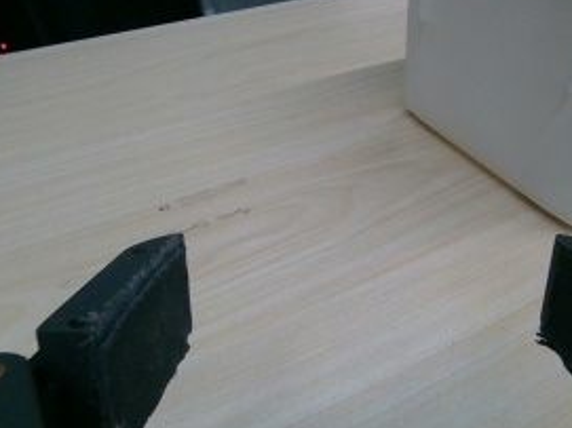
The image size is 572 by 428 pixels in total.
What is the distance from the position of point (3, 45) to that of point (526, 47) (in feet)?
3.919

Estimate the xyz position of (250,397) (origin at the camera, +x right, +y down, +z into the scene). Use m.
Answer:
(-0.014, 0.072, 0.179)

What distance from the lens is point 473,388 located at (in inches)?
6.73

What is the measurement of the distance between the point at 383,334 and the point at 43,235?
19.1 centimetres

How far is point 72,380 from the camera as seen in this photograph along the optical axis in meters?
0.069

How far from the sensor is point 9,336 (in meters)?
0.212

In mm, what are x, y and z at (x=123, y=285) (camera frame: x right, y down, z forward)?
(-27, 12, 79)

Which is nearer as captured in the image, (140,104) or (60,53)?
(140,104)

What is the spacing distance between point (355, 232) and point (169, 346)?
0.534ft

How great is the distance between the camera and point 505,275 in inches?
8.28

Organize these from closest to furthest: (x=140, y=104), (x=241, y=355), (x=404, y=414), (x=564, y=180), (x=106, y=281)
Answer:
1. (x=106, y=281)
2. (x=404, y=414)
3. (x=241, y=355)
4. (x=564, y=180)
5. (x=140, y=104)

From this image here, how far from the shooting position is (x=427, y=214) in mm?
247

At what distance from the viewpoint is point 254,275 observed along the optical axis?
22.6 cm

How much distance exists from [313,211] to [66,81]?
27.5 cm

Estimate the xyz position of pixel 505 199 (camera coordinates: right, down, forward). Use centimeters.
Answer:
(12.5, -0.8, 25.0)

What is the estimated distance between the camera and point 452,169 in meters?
0.274

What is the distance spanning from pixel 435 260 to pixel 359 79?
20.1 centimetres

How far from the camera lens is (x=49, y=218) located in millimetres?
273

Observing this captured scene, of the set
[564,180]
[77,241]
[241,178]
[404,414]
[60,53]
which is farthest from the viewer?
[60,53]

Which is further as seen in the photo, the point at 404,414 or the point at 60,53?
the point at 60,53

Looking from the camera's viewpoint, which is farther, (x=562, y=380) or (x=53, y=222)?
(x=53, y=222)

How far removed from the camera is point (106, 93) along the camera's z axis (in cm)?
38.6

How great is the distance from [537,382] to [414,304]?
0.058 metres
